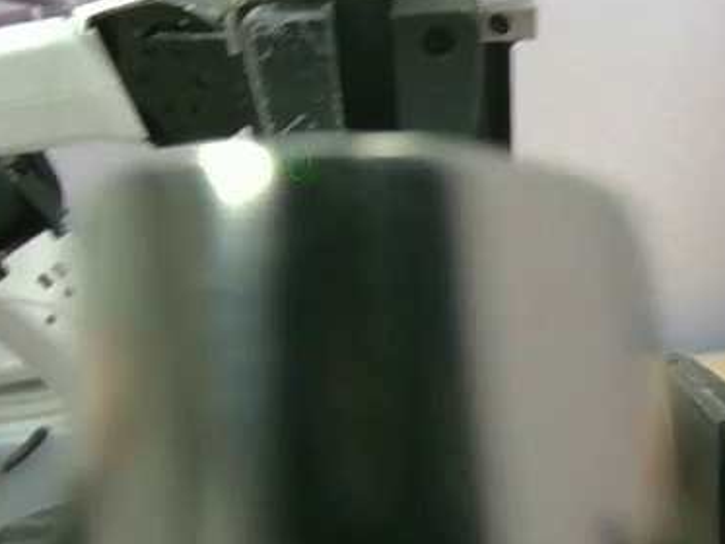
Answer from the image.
Which is closest to the camera between the spot at pixel [659, 109] and the spot at pixel [148, 117]? -> the spot at pixel [148, 117]
What's the depth of the spot at pixel [113, 84] in this frame? -> 35.8 centimeters
what depth is the spot at pixel [702, 224] at -> 73.7 centimeters
what is distance between the spot at pixel [702, 224] and the spot at pixel [716, 107] -> 11.3 centimeters
What is the Euclidean distance between the spot at pixel [659, 109] and the spot at pixel [113, 84]? -> 48.5 centimeters
Which of the spot at pixel [212, 100] and the spot at pixel [640, 222] is at the front, depth-wise? -> the spot at pixel [212, 100]
